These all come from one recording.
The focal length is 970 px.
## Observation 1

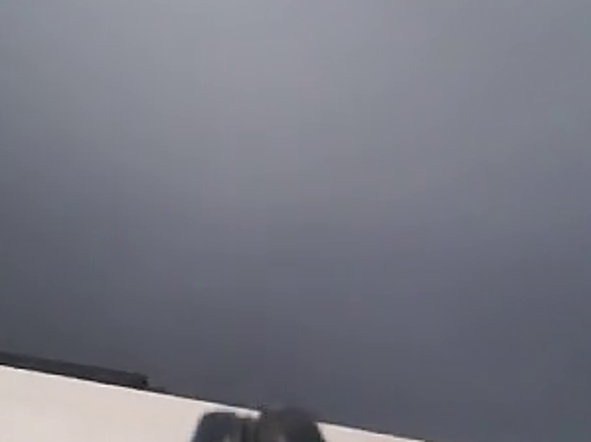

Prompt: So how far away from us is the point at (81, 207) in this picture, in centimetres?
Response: 127.4 centimetres.

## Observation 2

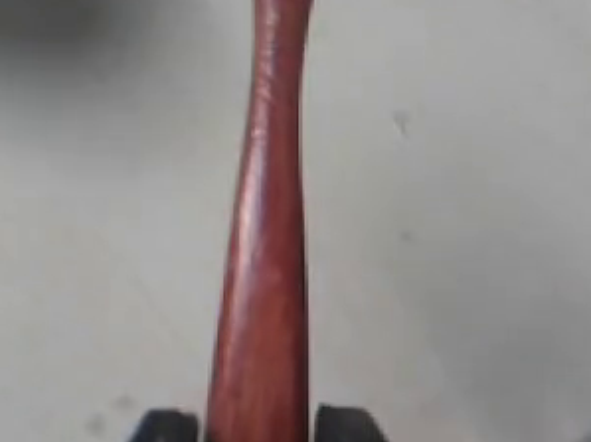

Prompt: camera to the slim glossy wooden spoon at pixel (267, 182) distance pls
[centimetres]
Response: 11.9 centimetres.

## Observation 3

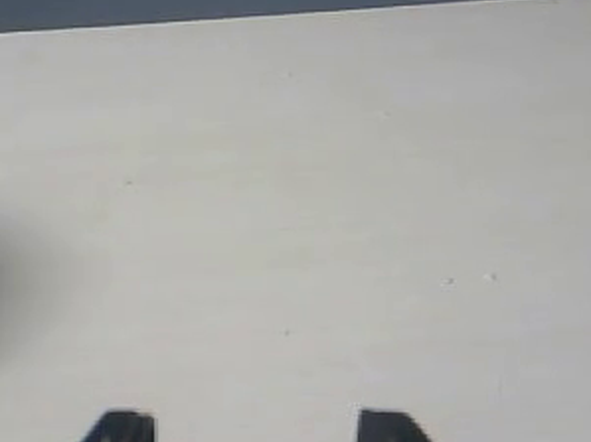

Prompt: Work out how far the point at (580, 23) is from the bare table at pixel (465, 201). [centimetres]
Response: 25.8 centimetres.

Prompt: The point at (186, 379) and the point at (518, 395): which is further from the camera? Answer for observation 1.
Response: The point at (186, 379).

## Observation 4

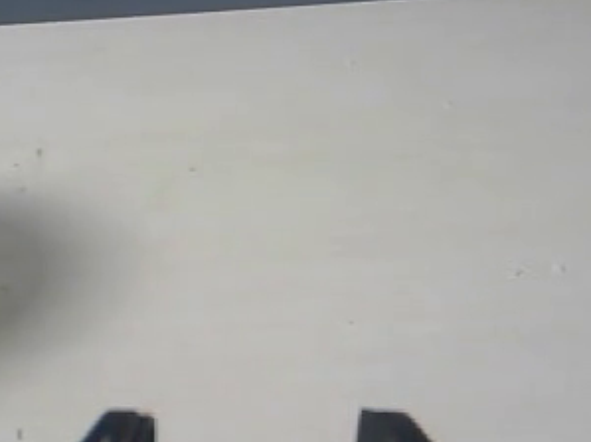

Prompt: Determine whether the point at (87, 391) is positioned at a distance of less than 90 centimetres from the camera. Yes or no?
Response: Yes.

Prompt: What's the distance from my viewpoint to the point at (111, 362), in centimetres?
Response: 38.9 centimetres.

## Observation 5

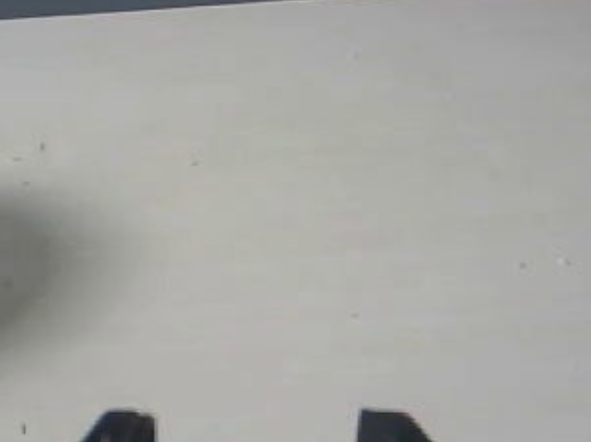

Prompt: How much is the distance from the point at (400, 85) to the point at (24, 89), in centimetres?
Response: 22.5 centimetres.

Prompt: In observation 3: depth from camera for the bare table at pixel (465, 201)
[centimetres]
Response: 49.7 centimetres.

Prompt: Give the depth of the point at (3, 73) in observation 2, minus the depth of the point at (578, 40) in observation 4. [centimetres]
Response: -39.2 centimetres.

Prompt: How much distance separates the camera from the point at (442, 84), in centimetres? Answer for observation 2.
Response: 28.4 centimetres.

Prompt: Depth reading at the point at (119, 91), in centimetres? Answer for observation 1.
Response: 118.1 centimetres.

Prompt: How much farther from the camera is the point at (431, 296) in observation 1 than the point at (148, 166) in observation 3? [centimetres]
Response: 57.1 centimetres.

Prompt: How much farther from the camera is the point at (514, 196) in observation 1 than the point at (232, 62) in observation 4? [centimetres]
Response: 39.5 centimetres.

